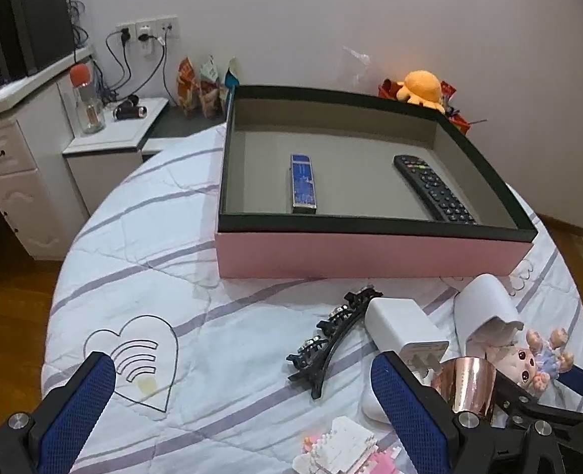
> Estimate depth: the blue bar located at [304, 183]. Answer in millimetres.
Around 275 mm.
> How far does the remote located at [434, 188] lie from the point of view of this shot? Answer in millimetres.
Around 304 mm.
> Give me the depth of the pink box located at [374, 253]. Answer in millimetres.
Around 217 mm.
> What's the distance to point [345, 54] from the camera position? Answer in millimetres.
Around 955 mm.
> How far does the black hair clip located at [328, 341] lie from the point of view of this shot? Answer in millimetres.
Around 186 mm.
> Which is closest to the camera between the white charger located at [404, 329] and point [268, 183]?
The white charger located at [404, 329].
> Tell me if point [374, 354] is farther away than point [14, 344]. Write 1 for yes and 0 for no.
0
